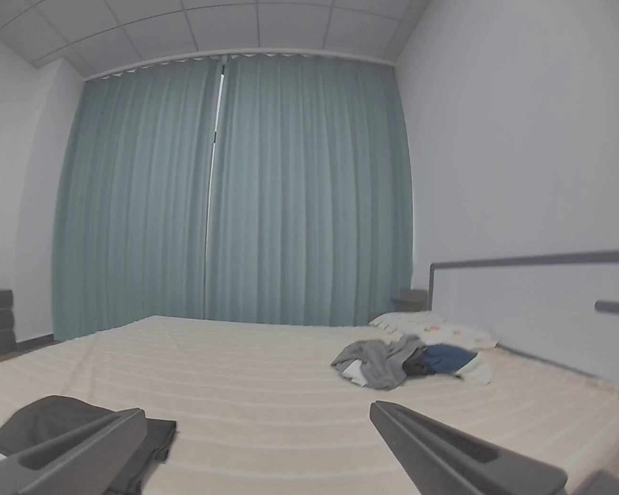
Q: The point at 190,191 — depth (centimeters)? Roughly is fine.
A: About 185 cm
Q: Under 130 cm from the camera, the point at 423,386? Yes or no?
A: Yes
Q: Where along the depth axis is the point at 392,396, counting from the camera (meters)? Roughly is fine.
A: About 0.59 m
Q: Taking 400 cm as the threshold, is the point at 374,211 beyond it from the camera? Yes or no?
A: No
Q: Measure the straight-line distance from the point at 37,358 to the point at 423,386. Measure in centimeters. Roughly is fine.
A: About 124 cm
